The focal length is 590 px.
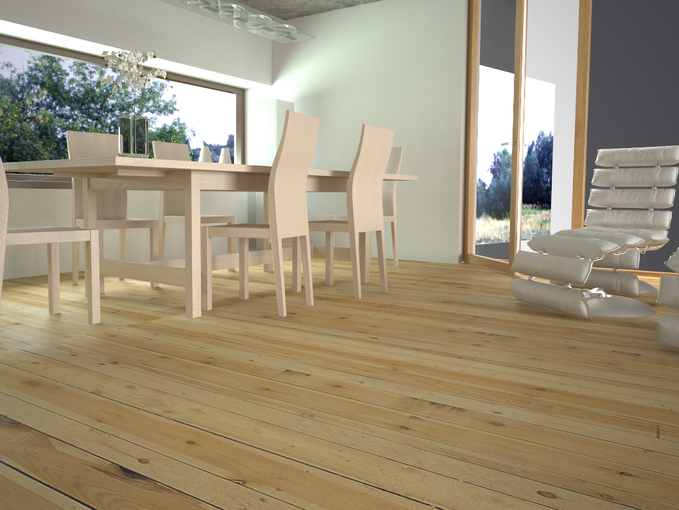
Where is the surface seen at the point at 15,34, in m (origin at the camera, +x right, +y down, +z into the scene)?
(-2.41, -1.51, 4.38)

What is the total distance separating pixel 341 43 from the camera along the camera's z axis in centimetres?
585

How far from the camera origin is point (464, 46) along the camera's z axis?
5176 millimetres

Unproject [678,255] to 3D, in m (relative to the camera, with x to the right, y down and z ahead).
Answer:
(1.36, 0.07, 2.37)

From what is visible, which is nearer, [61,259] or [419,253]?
[61,259]

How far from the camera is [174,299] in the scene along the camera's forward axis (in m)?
3.38

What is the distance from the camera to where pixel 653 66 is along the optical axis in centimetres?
447

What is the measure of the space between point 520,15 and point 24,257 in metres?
4.02

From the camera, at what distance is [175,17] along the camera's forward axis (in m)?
5.25

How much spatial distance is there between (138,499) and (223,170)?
6.29ft

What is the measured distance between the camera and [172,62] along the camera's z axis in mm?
5294

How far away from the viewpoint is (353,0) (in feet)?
18.3

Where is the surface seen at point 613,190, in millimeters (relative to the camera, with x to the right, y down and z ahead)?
(1971, -334, 4236)

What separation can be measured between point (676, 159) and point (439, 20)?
233 cm

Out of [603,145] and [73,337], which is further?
[603,145]

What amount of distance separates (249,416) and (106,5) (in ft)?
13.7

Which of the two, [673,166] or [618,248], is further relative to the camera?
[673,166]

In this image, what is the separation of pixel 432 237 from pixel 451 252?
237 millimetres

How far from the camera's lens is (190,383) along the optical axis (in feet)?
6.18

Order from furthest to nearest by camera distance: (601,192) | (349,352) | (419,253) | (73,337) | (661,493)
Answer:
(419,253), (601,192), (73,337), (349,352), (661,493)

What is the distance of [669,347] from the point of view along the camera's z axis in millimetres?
2312

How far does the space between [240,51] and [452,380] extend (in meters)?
4.85

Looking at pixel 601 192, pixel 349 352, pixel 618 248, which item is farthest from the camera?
pixel 601 192
